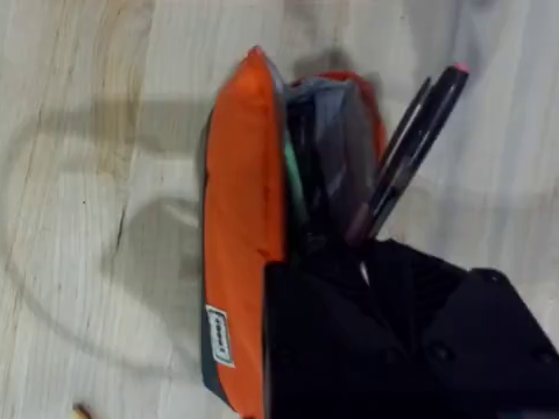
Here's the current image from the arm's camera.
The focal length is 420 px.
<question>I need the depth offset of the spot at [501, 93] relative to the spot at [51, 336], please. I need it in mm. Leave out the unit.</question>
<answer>65</answer>
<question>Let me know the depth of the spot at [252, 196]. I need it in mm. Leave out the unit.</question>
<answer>223</answer>
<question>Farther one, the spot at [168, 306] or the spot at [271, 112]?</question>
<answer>spot at [168, 306]</answer>
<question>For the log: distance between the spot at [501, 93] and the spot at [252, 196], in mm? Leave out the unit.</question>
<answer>242</answer>
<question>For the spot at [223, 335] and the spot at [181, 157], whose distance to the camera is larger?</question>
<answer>spot at [181, 157]</answer>
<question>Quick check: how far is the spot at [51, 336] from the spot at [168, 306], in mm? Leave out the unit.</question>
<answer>81</answer>
